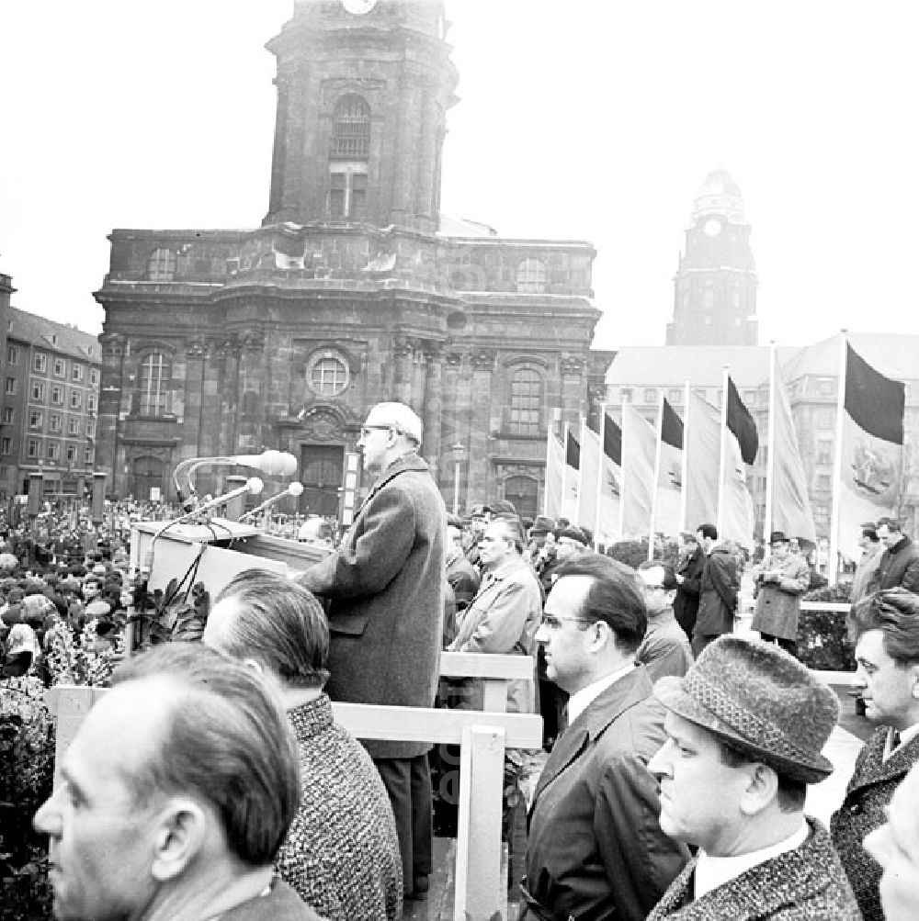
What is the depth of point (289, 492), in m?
6.512
